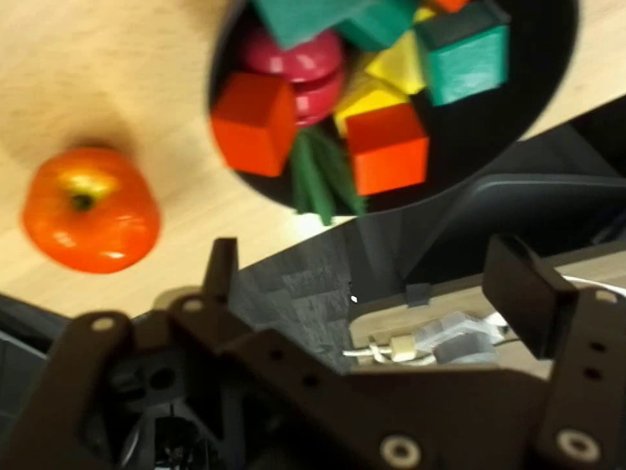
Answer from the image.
<question>does the red toy fruit at [324, 61] sit closer to the lens than the surface at [222, 241] does
Yes or no?</question>
<answer>no</answer>
<question>does the surface at [358, 413] sit closer to the lens than the surface at [417, 80] does
Yes or no?</question>
<answer>yes</answer>
<question>does the surface at [388, 47] sit closer to the lens than the surface at [132, 297] does
Yes or no?</question>
<answer>yes</answer>
<question>does the surface at [391, 98] sit closer to the lens than the surface at [504, 430] does
Yes or no?</question>
<answer>no</answer>
<question>How far off is the surface at [358, 413] from the red toy fruit at [324, 61]? Round it. Tell me briefly.</question>
<answer>Straight line: 19 cm.</answer>
<question>Say how far the surface at [417, 80] is from the surface at [504, 430]. Round it. Tell me briefly.</question>
<answer>~21 cm</answer>
